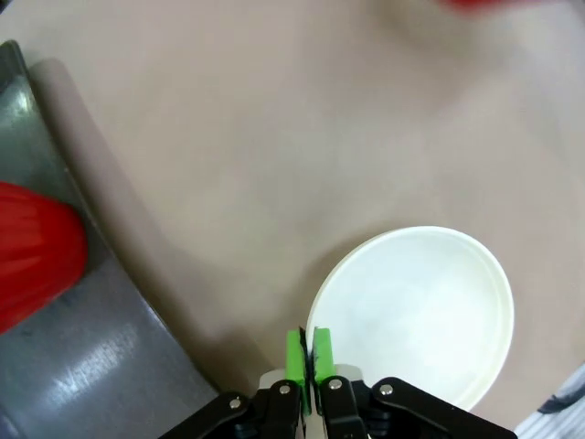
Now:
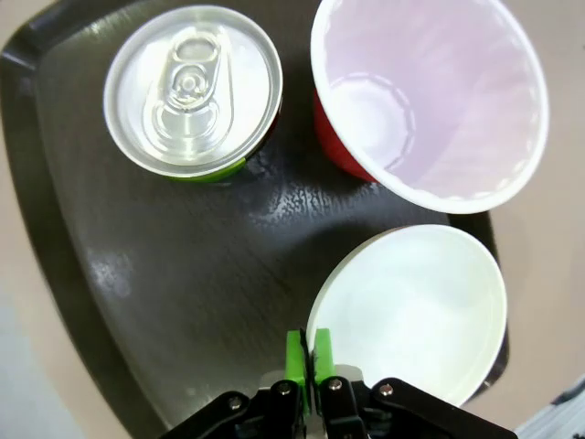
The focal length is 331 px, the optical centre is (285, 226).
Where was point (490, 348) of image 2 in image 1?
moved
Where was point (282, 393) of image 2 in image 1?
on the gripper
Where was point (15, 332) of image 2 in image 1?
out of view
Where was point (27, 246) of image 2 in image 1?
out of view
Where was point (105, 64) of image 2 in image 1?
out of view
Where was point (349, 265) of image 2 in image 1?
moved
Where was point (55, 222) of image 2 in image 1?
out of view
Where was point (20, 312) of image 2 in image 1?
out of view
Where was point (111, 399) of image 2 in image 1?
out of view
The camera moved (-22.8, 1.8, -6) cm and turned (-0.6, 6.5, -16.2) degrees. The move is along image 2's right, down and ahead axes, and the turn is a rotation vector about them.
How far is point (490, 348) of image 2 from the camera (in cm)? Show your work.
Same point in image 1: it moved, so can't triangulate
Estimated depth: about 14.8 cm
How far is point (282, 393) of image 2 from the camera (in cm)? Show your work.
Same point in image 1: it moves with the camera, so can't triangulate
Estimated depth: about 9.3 cm
